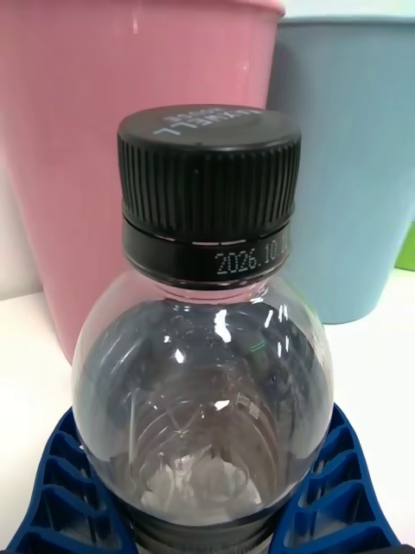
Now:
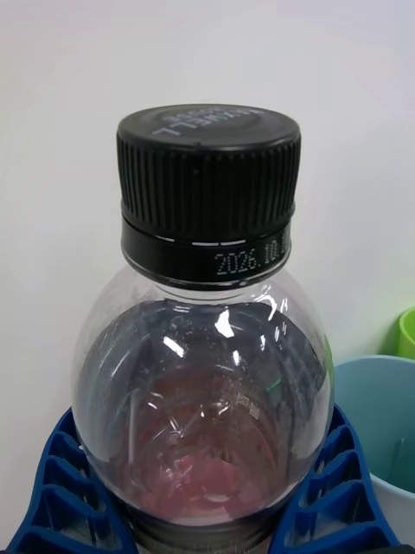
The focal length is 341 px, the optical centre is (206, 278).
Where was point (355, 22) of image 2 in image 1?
out of view
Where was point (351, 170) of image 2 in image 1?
out of view
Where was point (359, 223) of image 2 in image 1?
out of view
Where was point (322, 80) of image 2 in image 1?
out of view
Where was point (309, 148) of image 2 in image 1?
out of view
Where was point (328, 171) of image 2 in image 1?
out of view
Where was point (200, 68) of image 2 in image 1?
out of view
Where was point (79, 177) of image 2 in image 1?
out of view
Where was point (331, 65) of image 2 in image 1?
out of view
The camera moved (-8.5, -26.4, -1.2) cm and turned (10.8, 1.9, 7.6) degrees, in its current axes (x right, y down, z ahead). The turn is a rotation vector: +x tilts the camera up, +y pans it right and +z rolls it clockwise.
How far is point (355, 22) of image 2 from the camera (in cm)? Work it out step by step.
In image 1: out of view, so can't triangulate
Depth by eye ≈ 26.2 cm
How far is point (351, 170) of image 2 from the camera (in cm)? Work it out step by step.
In image 1: out of view, so can't triangulate
Depth by eye ≈ 30.4 cm
